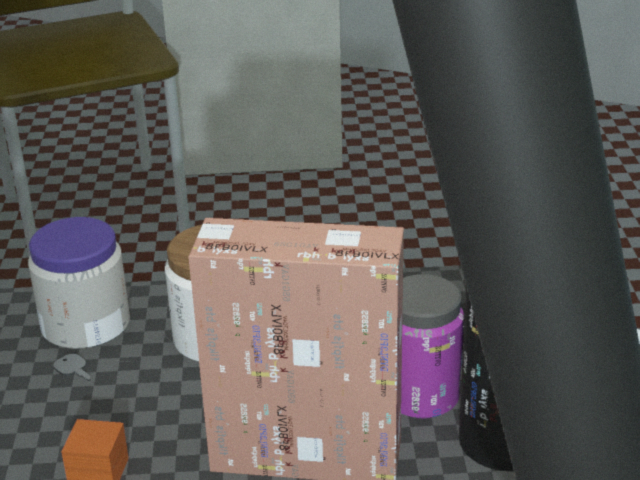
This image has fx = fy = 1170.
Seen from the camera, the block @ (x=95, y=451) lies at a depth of 90.0 cm.
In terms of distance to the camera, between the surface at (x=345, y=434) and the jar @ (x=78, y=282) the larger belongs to the jar @ (x=78, y=282).
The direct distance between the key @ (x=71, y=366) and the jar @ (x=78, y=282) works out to 7.9 cm.
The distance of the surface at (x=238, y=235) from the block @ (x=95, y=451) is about 20.9 cm.
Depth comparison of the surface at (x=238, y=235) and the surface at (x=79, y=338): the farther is the surface at (x=79, y=338).
